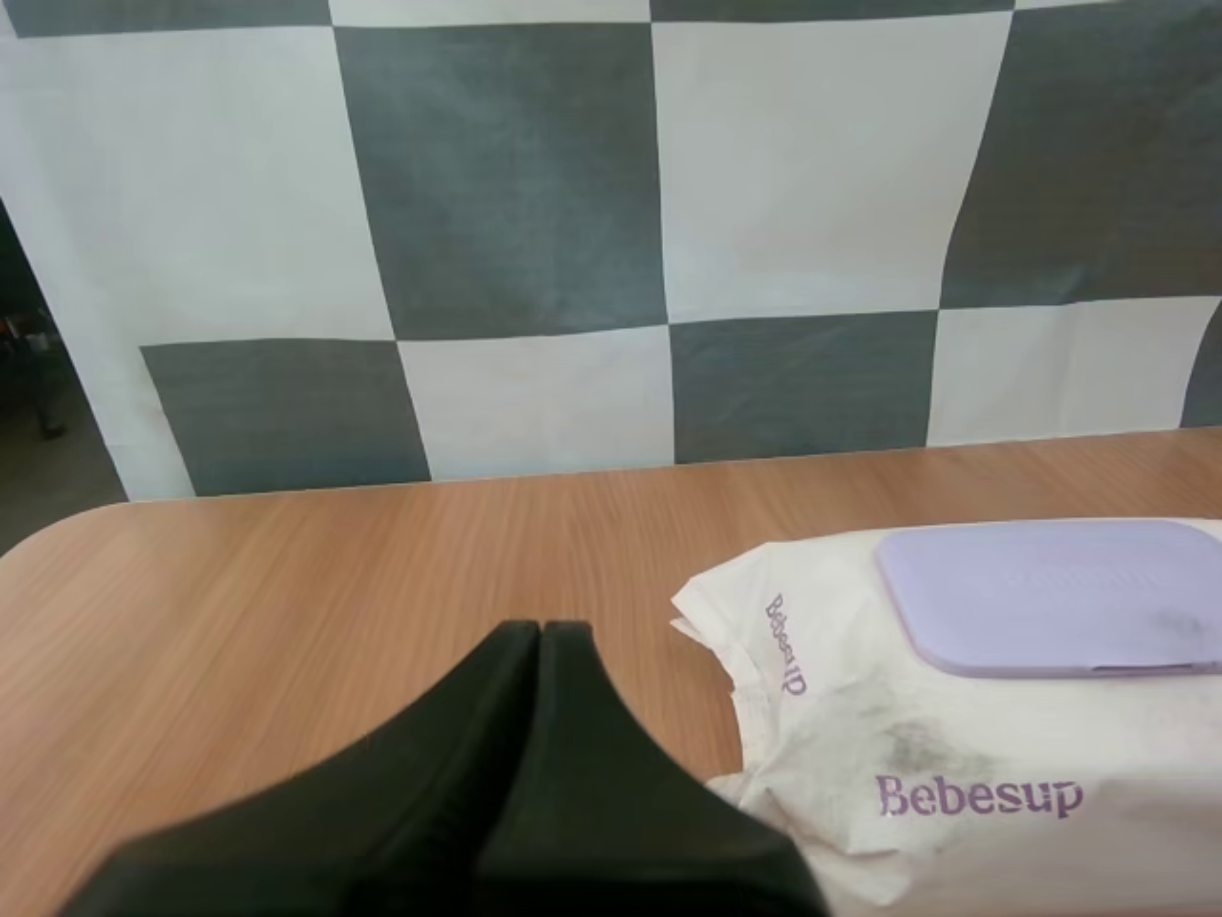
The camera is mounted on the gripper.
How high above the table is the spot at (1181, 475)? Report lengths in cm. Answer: 0.0 centimeters
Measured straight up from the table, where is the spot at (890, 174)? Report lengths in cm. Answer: 16.3 centimeters
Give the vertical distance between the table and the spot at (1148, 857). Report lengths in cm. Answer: 3.9 centimeters
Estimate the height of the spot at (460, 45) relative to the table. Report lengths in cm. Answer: 23.5 centimeters
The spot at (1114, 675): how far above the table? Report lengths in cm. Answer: 7.3 centimeters
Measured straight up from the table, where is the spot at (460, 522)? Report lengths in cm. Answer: 0.0 centimeters
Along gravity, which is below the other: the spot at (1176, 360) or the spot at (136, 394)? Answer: The spot at (1176, 360)
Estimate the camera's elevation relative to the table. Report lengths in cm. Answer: 23.1 centimeters
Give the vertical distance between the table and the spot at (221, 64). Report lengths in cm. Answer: 23.6 centimeters
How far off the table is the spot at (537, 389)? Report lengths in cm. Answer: 5.6 centimeters
